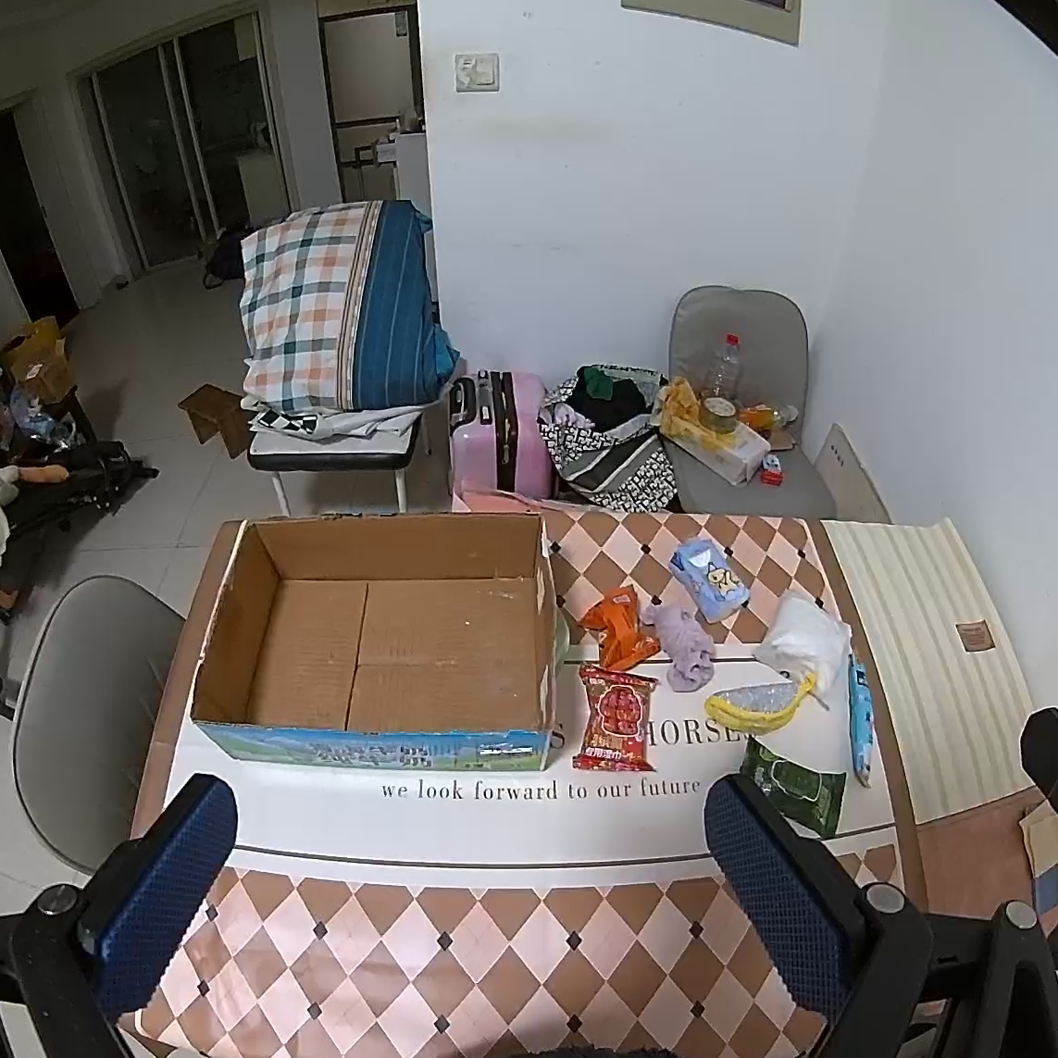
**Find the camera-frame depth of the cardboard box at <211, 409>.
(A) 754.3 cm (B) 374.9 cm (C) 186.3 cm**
(C)

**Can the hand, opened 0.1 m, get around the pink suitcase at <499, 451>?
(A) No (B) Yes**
(A)

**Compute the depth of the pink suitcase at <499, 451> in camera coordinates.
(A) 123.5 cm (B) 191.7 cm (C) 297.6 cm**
(A)

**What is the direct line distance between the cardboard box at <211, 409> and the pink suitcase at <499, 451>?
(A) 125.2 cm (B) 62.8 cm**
(A)

